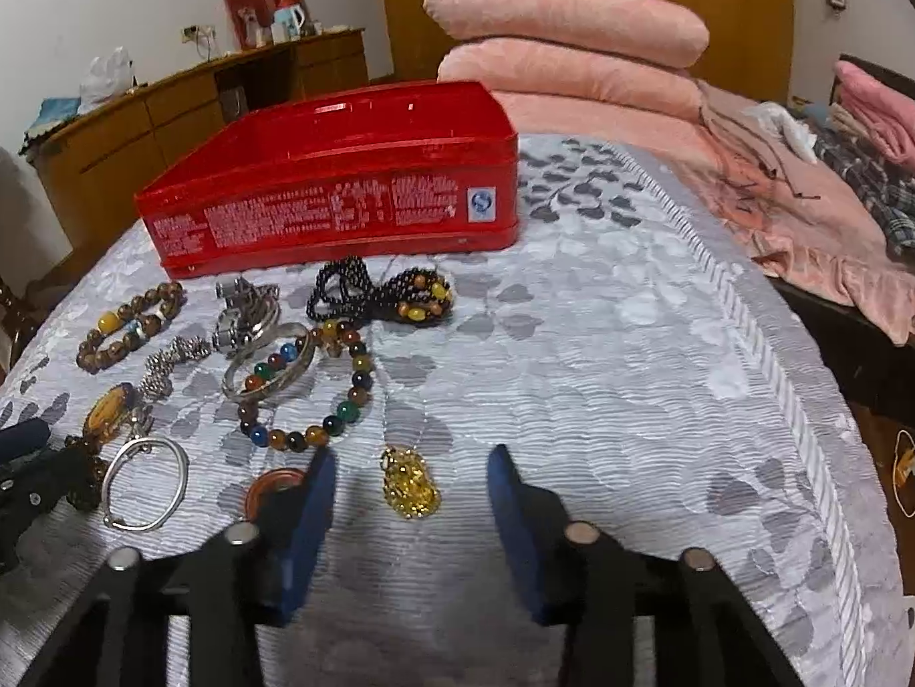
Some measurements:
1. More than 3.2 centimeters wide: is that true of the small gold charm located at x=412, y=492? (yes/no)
No.
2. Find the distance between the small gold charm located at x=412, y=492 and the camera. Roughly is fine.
13 centimeters.
